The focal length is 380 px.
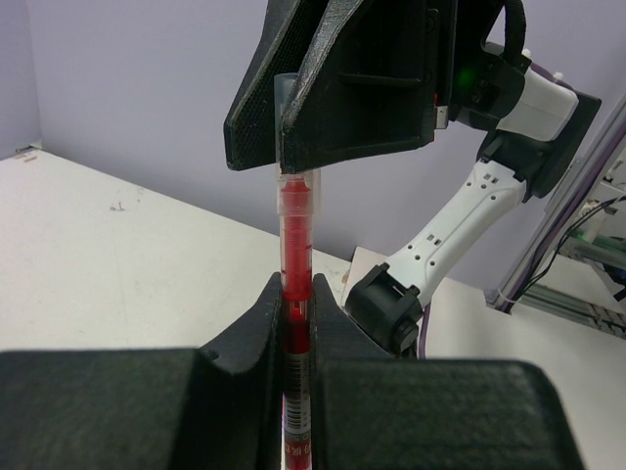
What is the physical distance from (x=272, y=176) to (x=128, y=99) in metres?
0.323

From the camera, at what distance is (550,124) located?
1.262ft

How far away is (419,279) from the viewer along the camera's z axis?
1.446 feet

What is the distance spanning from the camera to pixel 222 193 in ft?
2.598

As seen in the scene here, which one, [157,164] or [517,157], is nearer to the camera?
[517,157]

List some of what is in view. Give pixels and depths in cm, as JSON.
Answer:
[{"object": "red pen", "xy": [295, 246], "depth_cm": 11.3}]

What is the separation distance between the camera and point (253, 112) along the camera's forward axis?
10.1 cm

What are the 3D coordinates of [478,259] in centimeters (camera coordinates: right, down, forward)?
(30.9, 4.3, 73.6)

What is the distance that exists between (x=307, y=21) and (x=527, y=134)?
1.101 ft

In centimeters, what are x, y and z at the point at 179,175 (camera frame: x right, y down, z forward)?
(-29.2, -13.0, 79.6)

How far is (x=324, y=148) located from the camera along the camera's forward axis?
0.346 feet

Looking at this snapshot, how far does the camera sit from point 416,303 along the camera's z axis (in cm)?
43.2

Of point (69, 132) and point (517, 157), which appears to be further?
point (69, 132)

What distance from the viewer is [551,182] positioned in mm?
446

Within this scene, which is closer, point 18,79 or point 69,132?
point 18,79

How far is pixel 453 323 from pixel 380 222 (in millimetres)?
227

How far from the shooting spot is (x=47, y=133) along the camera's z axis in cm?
82.6

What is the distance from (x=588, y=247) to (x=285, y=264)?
1.227 metres
